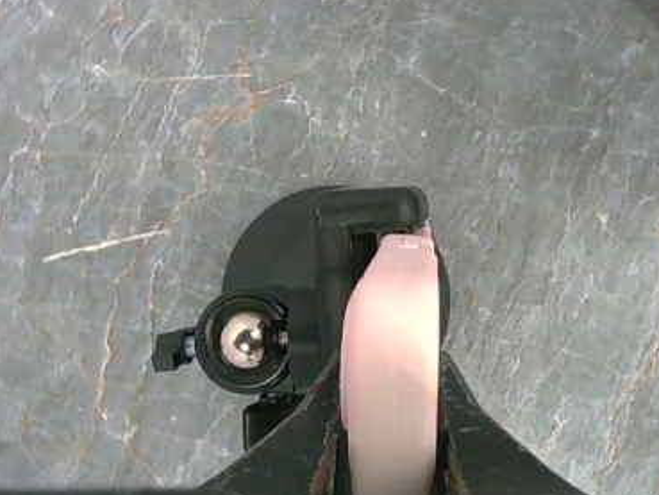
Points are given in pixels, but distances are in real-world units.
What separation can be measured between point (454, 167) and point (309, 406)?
0.25m

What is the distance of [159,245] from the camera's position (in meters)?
0.37

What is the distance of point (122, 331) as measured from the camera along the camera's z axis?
37.3 centimetres

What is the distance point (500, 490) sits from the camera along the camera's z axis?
0.07 metres

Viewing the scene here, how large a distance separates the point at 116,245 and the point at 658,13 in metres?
0.29

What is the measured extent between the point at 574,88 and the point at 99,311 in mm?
265

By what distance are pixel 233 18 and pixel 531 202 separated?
0.17m

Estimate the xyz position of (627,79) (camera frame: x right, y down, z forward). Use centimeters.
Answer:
(14.4, -8.1, 32.8)

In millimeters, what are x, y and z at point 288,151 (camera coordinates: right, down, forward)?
(-20, -48, 358)

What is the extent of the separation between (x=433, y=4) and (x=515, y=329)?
6.49 inches

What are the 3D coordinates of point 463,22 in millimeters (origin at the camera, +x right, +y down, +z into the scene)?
(66, -110, 342)

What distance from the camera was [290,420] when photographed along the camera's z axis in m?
0.10

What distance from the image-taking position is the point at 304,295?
0.17 meters

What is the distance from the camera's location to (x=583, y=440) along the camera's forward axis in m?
0.33

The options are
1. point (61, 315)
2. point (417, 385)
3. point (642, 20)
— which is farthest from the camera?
point (61, 315)

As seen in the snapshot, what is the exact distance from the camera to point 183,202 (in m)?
0.37

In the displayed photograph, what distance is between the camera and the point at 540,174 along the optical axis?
0.34 m

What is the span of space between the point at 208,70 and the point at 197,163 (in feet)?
0.15

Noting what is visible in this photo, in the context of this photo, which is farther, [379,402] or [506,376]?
[506,376]

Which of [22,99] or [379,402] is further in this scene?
[22,99]

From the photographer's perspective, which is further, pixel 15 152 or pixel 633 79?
pixel 15 152

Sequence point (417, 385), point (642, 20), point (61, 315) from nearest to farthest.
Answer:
1. point (417, 385)
2. point (642, 20)
3. point (61, 315)

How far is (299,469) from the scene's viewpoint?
85 mm
